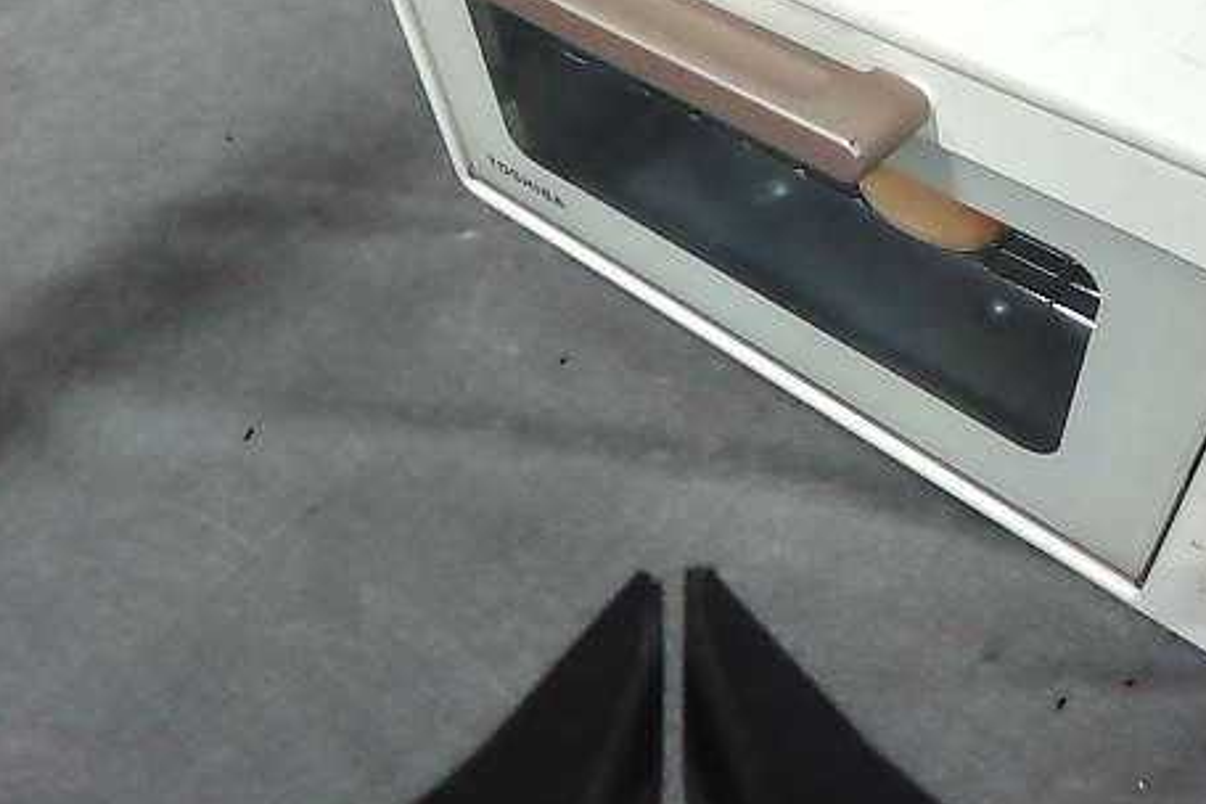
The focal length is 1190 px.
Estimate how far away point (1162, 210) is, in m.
0.245
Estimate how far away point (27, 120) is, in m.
0.594
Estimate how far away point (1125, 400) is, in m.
0.299
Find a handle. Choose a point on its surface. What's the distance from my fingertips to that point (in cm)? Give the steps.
Where the fingertips would meet: pixel (676, 610), depth ~ 12.3 cm
Handle: pixel (823, 115), depth ~ 26.4 cm
Ahead = object depth - fingertip depth = 26.4 - 12.3 = 14.1 cm
Right of the fingertips ~ 3.4 cm
Down from the fingertips ~ -7.6 cm
Total distance = sqrt(ahead**2 + right**2 + down**2) = sqrt(14.1**2 + 3.4**2 + (-7.6)**2) = 16.4 cm
